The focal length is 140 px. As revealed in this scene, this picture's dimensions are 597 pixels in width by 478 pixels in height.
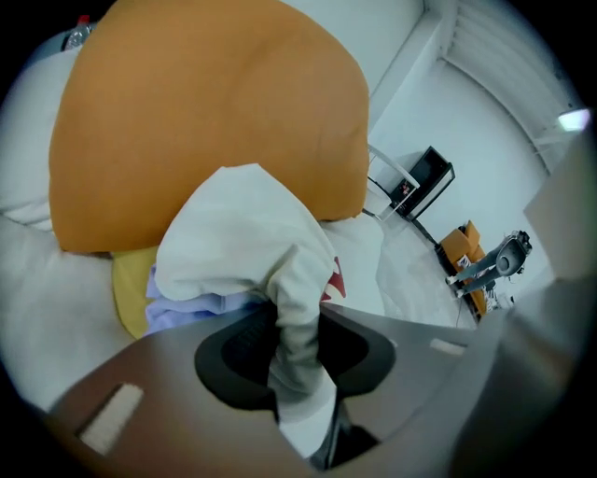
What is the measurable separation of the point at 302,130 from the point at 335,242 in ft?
0.68

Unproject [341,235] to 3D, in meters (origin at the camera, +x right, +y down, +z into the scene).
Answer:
(0.095, -0.006, 0.296)

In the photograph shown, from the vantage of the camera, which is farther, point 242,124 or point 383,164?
point 383,164

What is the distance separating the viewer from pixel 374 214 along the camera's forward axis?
1073 millimetres

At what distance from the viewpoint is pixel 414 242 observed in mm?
1411

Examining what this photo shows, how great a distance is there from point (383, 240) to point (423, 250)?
1066 mm

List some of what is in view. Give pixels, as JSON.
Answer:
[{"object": "cloth", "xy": [248, 238]}]

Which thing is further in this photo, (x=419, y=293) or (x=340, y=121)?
(x=419, y=293)

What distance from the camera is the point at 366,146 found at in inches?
9.54

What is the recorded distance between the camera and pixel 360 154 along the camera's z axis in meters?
0.23

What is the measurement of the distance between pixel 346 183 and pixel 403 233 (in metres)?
1.57

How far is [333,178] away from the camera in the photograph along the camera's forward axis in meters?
0.21

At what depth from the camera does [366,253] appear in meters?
0.30

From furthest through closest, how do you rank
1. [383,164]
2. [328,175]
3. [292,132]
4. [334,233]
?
[383,164], [334,233], [328,175], [292,132]

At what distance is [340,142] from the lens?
18.4 cm

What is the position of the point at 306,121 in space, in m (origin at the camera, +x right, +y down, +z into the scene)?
(0.010, -0.135, 0.136)

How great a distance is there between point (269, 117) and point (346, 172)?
6.19 inches

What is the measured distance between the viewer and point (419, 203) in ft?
5.40
